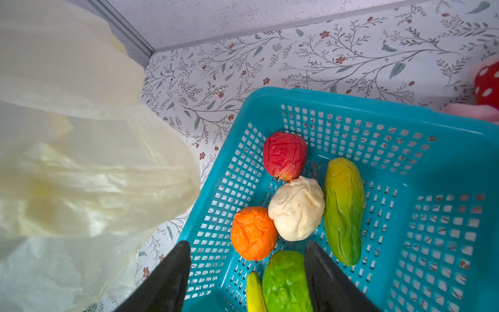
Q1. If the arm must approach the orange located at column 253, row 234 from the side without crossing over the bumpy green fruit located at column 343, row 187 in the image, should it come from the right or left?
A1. left

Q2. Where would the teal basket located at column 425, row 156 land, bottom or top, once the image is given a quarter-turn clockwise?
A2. bottom

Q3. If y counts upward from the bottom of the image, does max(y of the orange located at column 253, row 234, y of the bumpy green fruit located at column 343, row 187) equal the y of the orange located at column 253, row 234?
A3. no

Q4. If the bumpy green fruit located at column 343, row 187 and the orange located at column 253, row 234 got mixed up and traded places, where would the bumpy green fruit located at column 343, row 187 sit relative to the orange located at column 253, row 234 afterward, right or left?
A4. left

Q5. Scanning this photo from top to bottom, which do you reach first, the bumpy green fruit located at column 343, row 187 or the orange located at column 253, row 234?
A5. the bumpy green fruit

